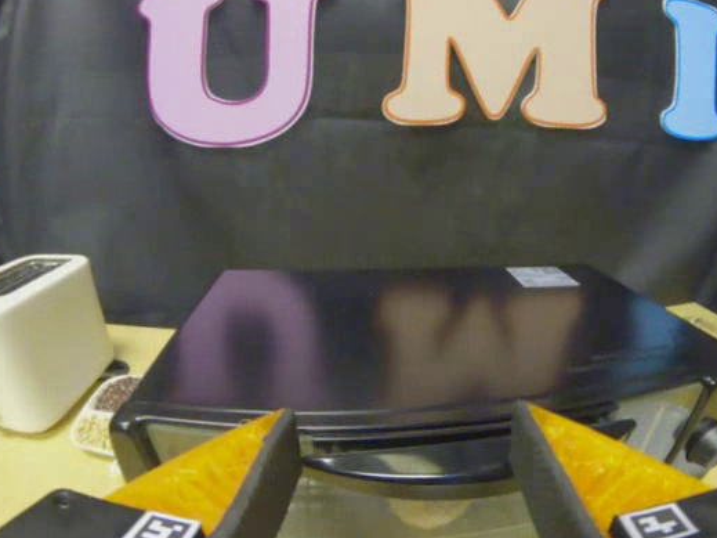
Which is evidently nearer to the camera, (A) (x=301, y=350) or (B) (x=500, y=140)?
(A) (x=301, y=350)

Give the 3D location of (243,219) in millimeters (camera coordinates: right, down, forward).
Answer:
(-164, -79, 626)

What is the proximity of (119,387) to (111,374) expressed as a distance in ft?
0.267

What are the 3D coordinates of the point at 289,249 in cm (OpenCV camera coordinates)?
(-9.9, -3.1, 64.2)

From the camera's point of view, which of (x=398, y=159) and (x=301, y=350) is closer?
(x=301, y=350)

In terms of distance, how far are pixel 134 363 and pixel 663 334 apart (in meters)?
0.570

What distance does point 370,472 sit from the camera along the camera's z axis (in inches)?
6.07

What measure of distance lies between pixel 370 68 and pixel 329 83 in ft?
0.201

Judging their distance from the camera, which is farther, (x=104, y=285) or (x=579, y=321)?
(x=104, y=285)

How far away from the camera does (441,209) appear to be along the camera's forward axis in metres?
0.625

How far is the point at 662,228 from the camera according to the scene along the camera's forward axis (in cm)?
64.8

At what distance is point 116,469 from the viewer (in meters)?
0.338

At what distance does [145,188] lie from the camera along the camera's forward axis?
0.609 meters

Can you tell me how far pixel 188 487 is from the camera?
9.6 cm

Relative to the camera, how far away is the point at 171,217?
62.4 cm

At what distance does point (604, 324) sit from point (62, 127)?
0.758 meters

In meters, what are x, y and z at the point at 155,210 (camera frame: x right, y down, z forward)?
(-0.303, -0.093, 0.620)

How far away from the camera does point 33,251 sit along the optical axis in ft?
2.075

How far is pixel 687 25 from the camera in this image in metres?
0.516

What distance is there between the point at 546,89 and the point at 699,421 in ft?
1.830

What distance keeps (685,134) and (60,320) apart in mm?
950
